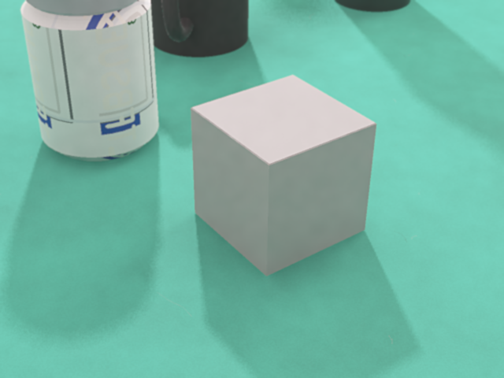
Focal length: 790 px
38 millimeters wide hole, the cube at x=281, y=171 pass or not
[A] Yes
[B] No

[B] No

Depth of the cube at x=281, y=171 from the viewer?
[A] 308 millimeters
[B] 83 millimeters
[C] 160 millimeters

[A] 308 millimeters

